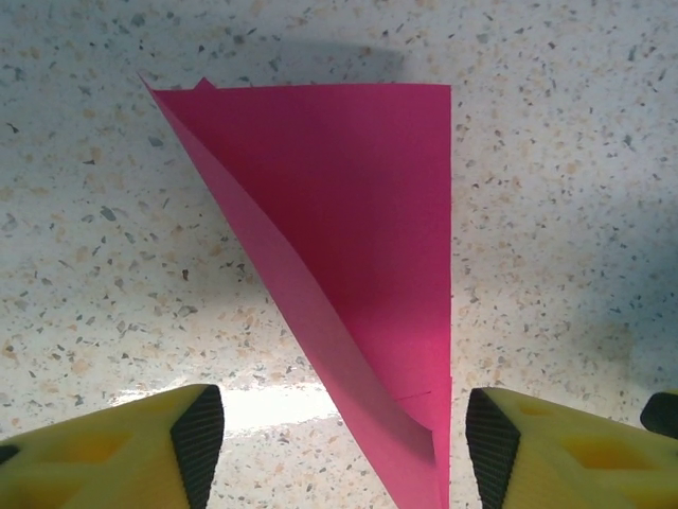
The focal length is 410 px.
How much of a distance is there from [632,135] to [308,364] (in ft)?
0.502

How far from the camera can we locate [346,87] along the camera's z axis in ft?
0.423

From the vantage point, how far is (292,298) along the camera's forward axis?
138 millimetres

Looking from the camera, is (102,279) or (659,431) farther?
(659,431)

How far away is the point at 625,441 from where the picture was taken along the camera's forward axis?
0.212ft

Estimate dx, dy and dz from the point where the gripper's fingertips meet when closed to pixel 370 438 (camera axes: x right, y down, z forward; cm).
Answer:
(1.0, 3.3, 5.7)

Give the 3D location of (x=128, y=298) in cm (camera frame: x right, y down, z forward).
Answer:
(-6.7, 1.4, 13.1)

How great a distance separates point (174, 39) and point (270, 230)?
64 mm

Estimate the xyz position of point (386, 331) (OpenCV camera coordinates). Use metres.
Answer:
(0.016, 0.027, 0.144)

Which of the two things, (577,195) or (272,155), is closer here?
(272,155)

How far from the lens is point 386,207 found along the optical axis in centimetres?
13.5

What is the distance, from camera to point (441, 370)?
0.499 feet

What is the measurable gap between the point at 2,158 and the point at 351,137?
0.337ft

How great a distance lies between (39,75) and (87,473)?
115 mm

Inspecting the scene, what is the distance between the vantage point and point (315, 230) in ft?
0.435

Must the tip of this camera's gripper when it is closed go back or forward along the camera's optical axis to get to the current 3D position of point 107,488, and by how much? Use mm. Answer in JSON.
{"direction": "back", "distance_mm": 40}

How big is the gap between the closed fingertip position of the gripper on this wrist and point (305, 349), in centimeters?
5.2

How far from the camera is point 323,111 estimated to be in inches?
5.01

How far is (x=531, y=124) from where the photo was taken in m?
0.151

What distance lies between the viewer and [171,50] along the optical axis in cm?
12.4

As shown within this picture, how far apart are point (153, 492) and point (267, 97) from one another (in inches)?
4.18

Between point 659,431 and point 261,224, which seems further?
point 659,431

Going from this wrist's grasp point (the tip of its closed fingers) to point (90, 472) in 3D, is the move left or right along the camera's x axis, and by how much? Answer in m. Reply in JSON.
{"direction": "left", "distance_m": 0.036}

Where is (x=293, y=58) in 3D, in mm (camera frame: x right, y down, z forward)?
(-14, -62, 131)

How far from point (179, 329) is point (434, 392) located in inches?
3.67
